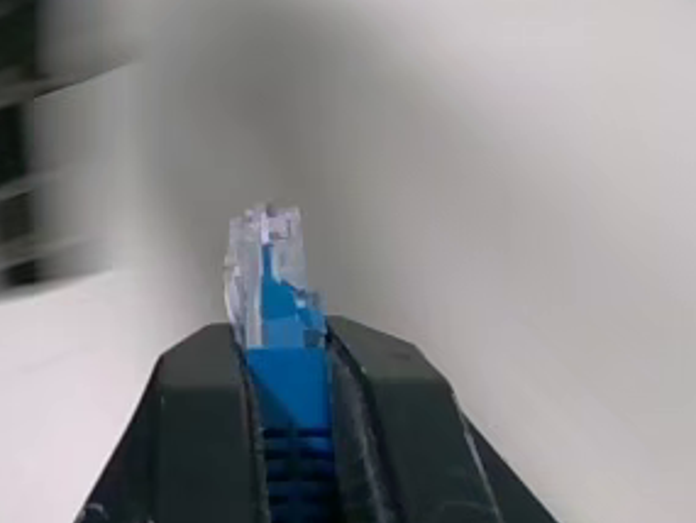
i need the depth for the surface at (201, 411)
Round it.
7 cm
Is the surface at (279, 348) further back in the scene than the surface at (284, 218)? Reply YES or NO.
NO
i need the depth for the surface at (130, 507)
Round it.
7 cm
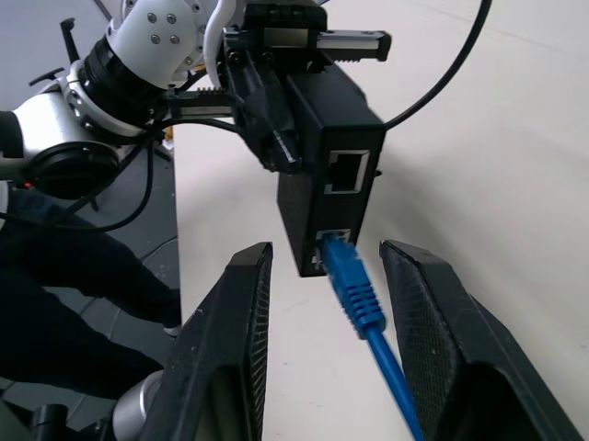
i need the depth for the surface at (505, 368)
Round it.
6 cm
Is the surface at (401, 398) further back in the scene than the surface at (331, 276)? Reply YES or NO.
NO
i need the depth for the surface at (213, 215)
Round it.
35 cm
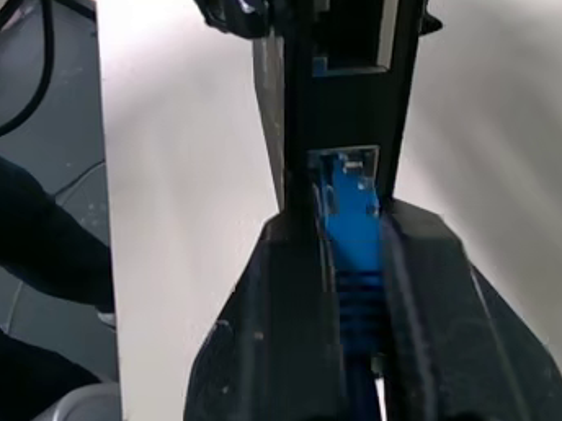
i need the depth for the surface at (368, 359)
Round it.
8 cm
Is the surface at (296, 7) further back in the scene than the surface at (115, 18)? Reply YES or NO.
NO
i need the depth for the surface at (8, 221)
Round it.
85 cm
